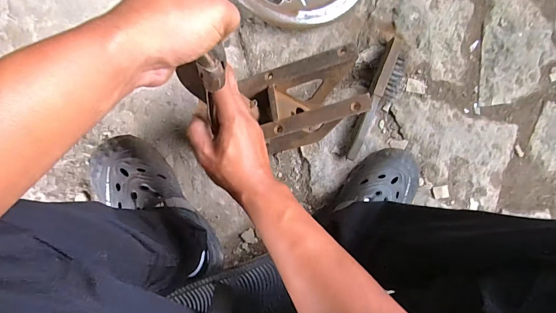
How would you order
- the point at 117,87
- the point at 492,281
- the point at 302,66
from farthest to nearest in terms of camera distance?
the point at 302,66 > the point at 492,281 > the point at 117,87

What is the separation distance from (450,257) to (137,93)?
545 mm

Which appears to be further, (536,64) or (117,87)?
(536,64)

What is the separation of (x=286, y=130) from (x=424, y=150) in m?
0.32

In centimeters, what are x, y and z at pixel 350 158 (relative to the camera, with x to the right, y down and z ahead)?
(13.1, 0.4, 61.5)

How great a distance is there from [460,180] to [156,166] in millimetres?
554

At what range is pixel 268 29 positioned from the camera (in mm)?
630

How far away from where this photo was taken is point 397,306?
0.29 metres

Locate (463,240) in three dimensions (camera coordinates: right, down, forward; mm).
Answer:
(187, 85, 338)

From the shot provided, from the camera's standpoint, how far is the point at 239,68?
63.5 cm

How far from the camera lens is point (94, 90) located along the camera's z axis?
0.20m

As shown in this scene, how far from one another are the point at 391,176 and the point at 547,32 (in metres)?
0.45

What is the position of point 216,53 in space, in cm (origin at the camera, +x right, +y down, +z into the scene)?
(-5.1, -8.6, 29.2)

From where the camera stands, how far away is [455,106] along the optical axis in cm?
65.9

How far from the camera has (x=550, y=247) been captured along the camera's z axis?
266 mm

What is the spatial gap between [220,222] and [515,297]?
1.494ft

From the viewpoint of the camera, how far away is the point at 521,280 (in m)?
0.28

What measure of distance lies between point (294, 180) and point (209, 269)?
21.5 centimetres

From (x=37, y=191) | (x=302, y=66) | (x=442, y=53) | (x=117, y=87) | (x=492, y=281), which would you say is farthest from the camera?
(x=442, y=53)

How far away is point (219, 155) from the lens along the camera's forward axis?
35.3 centimetres

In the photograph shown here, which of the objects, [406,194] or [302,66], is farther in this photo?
[406,194]

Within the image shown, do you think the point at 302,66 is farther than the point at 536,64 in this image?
No

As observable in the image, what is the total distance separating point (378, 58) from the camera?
642mm
